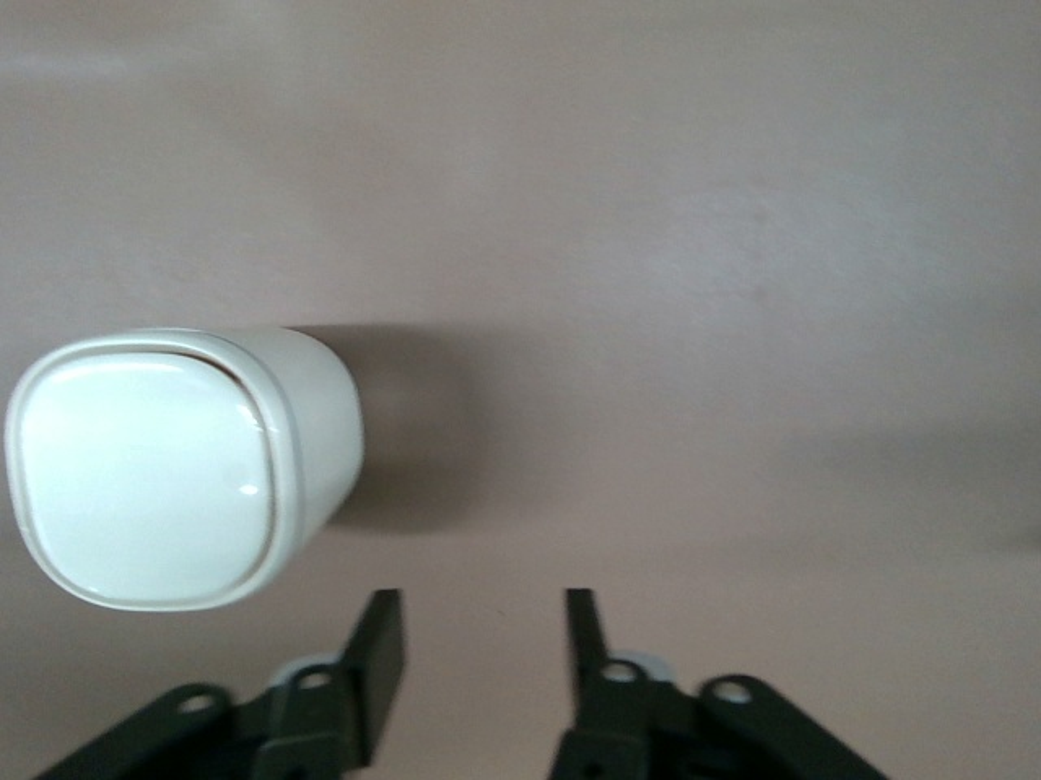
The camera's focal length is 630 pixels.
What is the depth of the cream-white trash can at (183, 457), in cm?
29.7
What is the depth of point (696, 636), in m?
0.421
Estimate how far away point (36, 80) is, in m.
0.390
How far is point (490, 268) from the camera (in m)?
0.393
